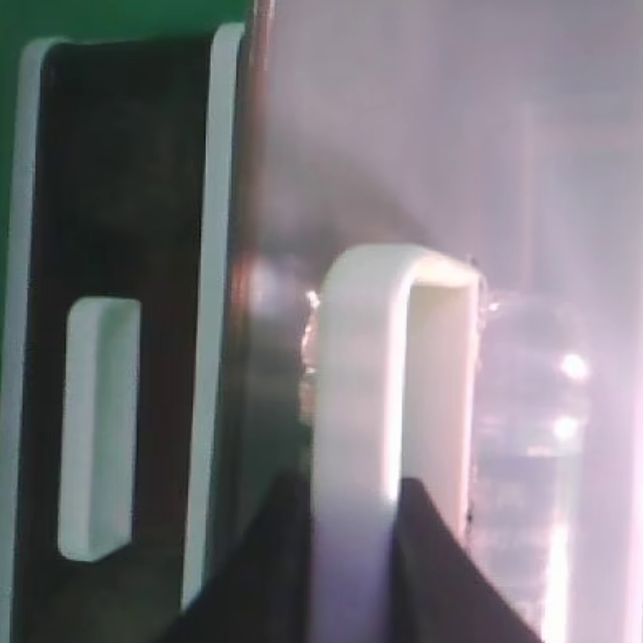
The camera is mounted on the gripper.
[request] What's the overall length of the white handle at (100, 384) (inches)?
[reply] 3.3 in.
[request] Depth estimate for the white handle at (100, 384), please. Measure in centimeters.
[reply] 26.0 cm.
